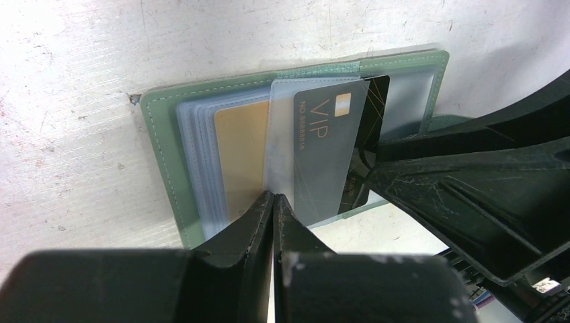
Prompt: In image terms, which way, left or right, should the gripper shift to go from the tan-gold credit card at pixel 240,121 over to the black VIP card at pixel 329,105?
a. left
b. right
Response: b

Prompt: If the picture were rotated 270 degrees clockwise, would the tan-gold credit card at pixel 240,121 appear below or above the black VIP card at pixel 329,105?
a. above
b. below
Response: b

